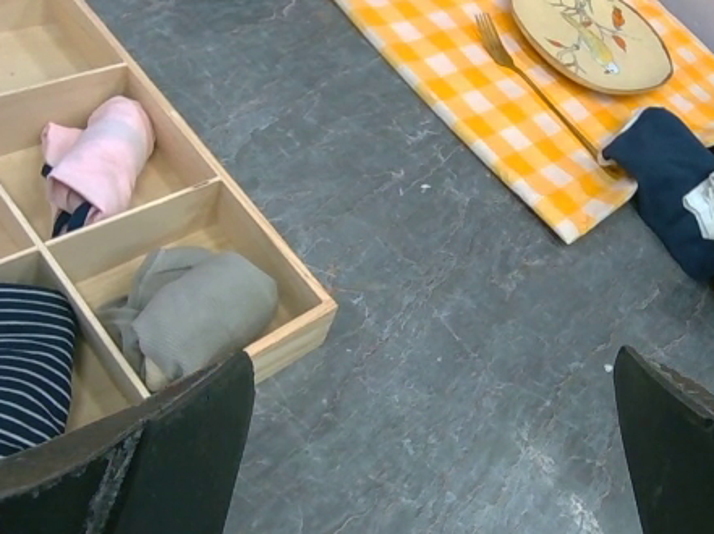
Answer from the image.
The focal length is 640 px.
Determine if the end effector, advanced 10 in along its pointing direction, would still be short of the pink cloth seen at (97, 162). no
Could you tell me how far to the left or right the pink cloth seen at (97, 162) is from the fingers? left by 7.9 in
